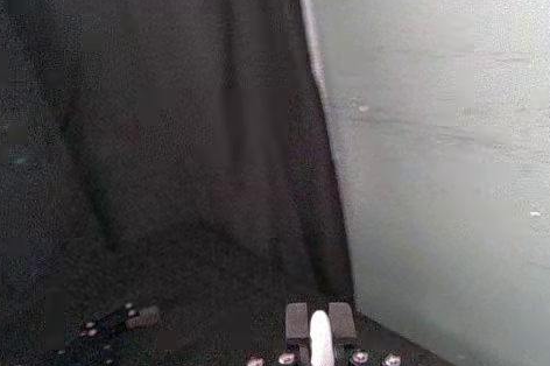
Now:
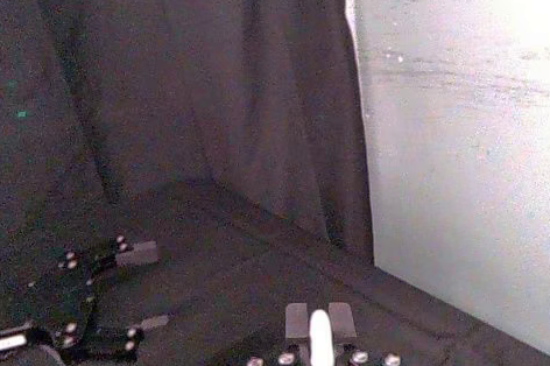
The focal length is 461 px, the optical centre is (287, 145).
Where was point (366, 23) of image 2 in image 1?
[332, 77]
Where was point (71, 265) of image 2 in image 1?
[91, 333]
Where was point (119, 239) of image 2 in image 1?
[127, 306]
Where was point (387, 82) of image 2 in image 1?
[353, 127]
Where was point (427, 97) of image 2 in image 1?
[388, 141]
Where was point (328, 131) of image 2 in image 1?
[304, 171]
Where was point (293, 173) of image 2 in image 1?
[275, 209]
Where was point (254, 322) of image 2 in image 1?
hidden
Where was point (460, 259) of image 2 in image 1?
[427, 281]
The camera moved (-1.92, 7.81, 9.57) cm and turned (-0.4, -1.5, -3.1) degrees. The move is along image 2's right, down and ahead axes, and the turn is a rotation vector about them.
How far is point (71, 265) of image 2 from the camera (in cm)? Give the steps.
Same point in image 1: (91, 333)
Lens distortion: small
Without the rotation = (91, 333) rotated by (0.4, 1.5, 3.1) degrees = (96, 317)
Parallax in y = 317 - 265 = 52 px
Pixels from centre = 317 - 145 = 172 px
Depth = (focal length × move down - pixels from centre × move ahead) / parallax = (461 × 7.81 - 172 × 9.57) / 52 = (3600.41 - 1646.04) / 52 = 1954.37 / 52 = 37.6 cm
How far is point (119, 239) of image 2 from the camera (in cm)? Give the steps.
Same point in image 1: (127, 306)
Lens distortion: small
Without the rotation = (127, 306) rotated by (0.4, 1.5, 3.1) degrees = (132, 293)
Parallax in y = 293 - 239 = 54 px
Pixels from centre = 293 - 145 = 148 px
Depth = (focal length × move down - pixels from centre × move ahead) / parallax = (461 × 7.81 - 148 × 9.57) / 54 = (3600.41 - 1416.36) / 54 = 2184.05 / 54 = 40.4 cm
